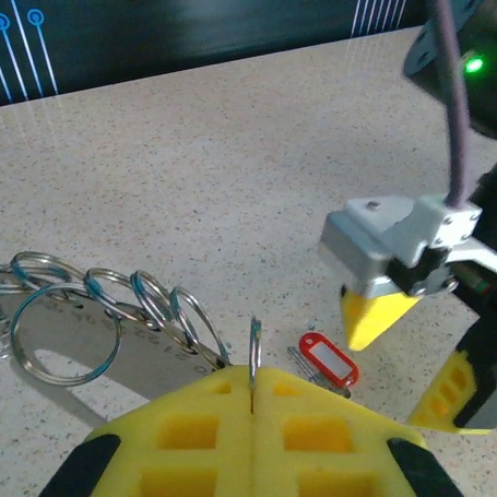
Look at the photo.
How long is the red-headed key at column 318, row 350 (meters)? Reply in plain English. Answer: The span of the red-headed key at column 318, row 350 along its longest direction is 0.047 metres.
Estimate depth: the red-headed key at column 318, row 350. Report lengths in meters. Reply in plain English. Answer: The camera sees the red-headed key at column 318, row 350 at a depth of 0.307 metres.
